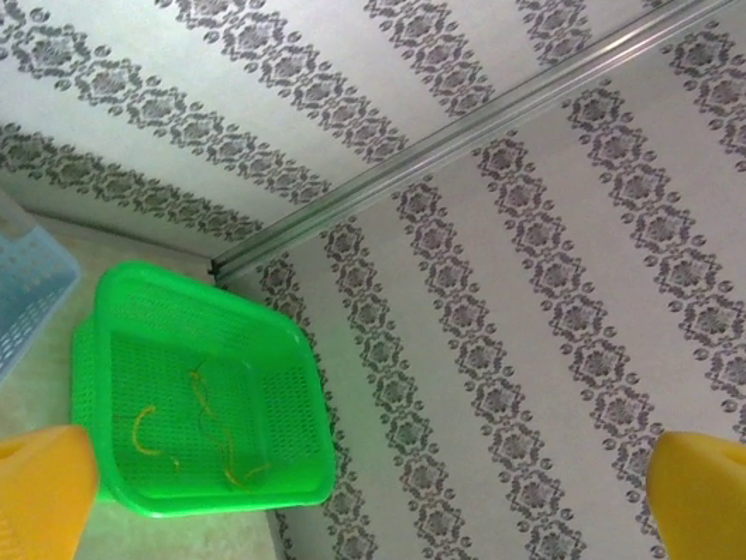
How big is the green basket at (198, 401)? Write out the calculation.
Physical size ≈ 26.4 cm
Opposite edges: (191, 279), (209, 512)
Size in the image = √((209 - 191)² + (512 - 279)²) = 234 px
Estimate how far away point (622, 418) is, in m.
0.647
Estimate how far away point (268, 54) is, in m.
0.565
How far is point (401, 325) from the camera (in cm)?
79.8
